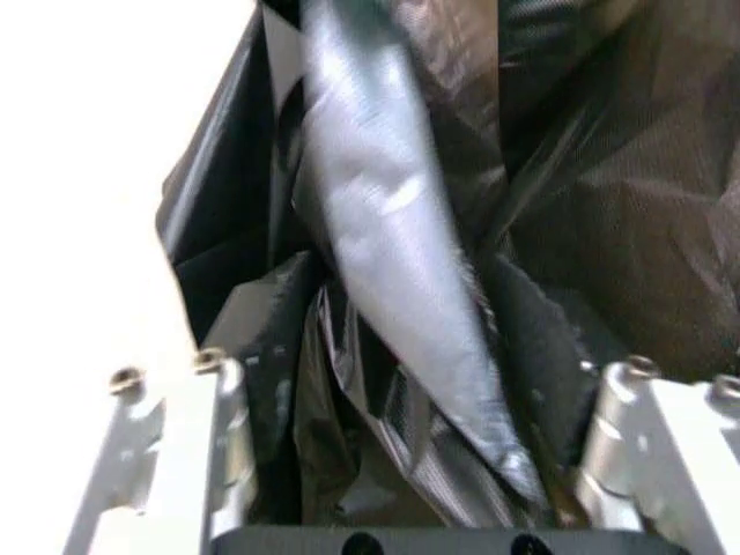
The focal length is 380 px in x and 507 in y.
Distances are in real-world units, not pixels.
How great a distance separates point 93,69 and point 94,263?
8.6 centimetres

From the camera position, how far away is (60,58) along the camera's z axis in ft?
0.70

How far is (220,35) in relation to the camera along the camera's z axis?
0.25m

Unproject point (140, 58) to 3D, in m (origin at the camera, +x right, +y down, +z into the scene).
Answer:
(-0.142, -0.104, 0.232)

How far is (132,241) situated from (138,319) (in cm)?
3.7

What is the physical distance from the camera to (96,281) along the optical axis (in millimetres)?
222

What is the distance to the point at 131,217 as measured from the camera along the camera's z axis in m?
0.23

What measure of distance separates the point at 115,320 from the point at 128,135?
0.281ft

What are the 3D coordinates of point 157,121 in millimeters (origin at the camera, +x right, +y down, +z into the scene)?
(-134, -76, 237)

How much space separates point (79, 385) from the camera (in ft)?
0.72

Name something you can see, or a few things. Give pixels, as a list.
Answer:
- bag (393,266)

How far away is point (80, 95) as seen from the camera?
21.7 centimetres

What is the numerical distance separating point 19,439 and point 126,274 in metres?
0.09

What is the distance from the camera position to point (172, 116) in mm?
241

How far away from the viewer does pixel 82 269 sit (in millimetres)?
219
